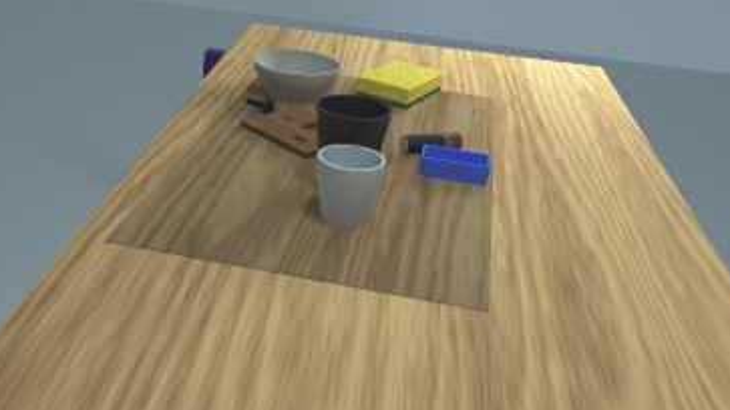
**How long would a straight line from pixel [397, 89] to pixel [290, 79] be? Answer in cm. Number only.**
14.3

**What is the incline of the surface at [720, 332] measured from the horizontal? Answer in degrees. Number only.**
0

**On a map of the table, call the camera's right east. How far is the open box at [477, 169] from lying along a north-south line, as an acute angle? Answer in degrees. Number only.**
86

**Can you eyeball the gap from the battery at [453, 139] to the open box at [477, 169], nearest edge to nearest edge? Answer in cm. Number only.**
1.8

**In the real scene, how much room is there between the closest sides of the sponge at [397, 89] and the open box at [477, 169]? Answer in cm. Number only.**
17.8

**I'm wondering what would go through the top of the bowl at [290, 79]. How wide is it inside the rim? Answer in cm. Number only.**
10.6

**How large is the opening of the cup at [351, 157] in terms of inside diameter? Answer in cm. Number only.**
5.6

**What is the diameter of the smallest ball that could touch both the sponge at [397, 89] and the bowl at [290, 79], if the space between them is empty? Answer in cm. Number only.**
2.8

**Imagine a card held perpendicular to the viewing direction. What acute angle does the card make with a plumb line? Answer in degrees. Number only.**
24

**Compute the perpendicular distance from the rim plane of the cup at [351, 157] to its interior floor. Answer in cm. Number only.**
5.8

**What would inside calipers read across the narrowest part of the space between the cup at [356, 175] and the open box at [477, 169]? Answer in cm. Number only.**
11.8

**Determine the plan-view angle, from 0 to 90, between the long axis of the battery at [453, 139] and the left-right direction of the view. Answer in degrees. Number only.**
25

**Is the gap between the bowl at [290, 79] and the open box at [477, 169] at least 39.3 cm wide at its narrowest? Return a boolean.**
False

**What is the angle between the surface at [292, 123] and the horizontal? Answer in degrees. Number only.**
1

